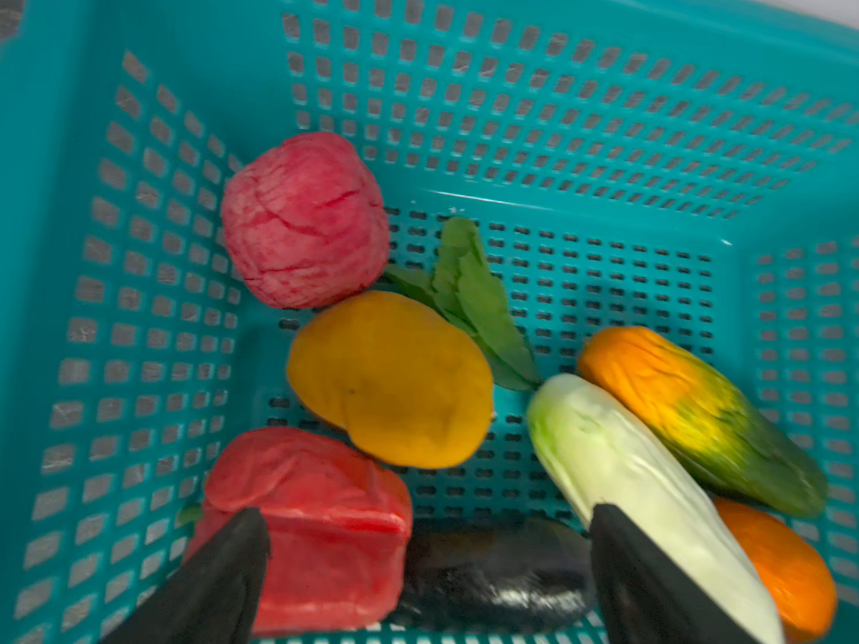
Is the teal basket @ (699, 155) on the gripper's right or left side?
right
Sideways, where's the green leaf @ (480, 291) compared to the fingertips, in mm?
right: 34
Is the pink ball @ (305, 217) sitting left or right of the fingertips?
left
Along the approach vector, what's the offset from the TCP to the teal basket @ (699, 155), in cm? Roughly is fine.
14
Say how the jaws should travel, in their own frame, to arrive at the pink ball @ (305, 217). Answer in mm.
left: 41, up: 53, forward: 80
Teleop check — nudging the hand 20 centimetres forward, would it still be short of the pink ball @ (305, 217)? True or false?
False
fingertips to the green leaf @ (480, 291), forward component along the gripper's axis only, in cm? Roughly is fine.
13
